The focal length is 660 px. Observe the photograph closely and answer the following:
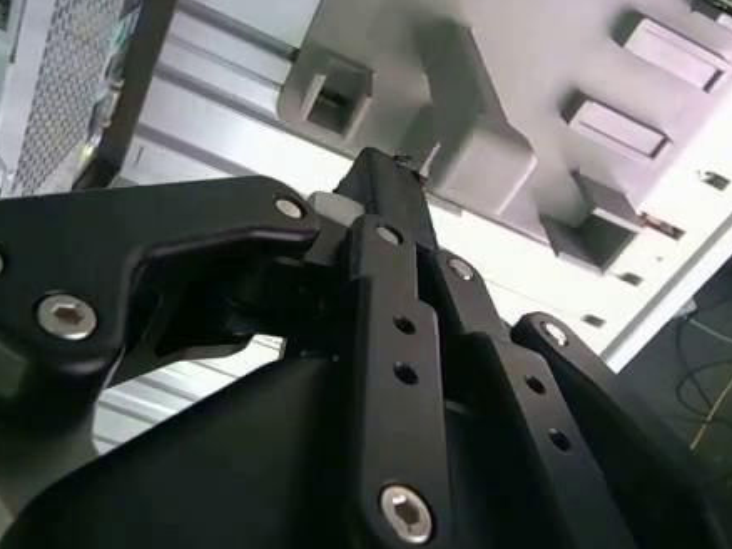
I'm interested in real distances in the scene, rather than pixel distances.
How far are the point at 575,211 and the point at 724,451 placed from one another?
1.654m

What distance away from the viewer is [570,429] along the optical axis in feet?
0.298

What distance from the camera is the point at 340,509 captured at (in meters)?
0.065

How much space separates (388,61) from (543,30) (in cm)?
8.0

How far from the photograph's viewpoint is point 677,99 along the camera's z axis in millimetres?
353

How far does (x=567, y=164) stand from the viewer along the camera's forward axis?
37.7 cm

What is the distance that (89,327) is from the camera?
0.232ft

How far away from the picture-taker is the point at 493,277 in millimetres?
434

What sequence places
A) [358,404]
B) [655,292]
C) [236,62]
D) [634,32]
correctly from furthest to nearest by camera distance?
[655,292], [236,62], [634,32], [358,404]

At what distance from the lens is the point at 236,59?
347 millimetres

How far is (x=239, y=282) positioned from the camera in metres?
0.106

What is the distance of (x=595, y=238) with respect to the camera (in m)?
0.387

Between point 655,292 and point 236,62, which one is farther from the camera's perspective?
point 655,292

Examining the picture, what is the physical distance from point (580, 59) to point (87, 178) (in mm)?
269

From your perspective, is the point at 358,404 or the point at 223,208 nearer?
the point at 358,404

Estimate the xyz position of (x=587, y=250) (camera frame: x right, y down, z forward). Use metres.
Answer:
(0.128, -0.015, 0.388)

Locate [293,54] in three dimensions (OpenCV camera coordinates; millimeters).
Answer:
(-39, -118, 347)

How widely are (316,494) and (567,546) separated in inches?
1.04

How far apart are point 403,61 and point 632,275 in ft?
0.697

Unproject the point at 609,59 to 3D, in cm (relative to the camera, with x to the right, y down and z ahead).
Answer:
(12.6, -11.2, 34.0)

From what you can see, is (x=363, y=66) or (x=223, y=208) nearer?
(x=223, y=208)

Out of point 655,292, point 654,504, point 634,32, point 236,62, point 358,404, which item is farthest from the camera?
point 655,292

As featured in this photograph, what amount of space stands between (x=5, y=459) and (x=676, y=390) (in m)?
1.776
